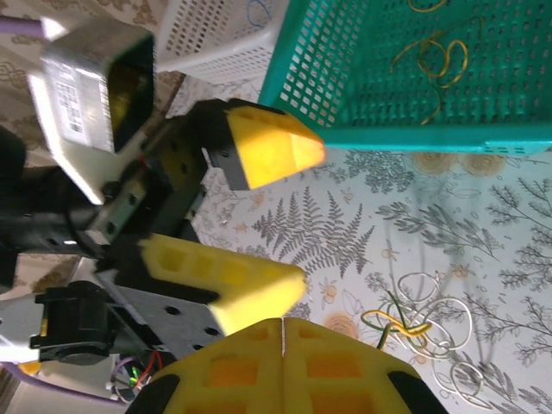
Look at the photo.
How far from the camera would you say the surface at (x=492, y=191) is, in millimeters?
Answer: 278 millimeters.
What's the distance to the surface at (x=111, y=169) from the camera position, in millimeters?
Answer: 164 millimeters.
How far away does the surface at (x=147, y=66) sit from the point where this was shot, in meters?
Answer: 0.145 meters.
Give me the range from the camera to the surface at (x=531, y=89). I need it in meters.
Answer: 0.280 meters.
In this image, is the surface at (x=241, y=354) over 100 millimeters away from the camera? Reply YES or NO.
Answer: NO.
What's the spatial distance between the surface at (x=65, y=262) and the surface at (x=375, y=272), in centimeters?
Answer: 64.6 centimeters.
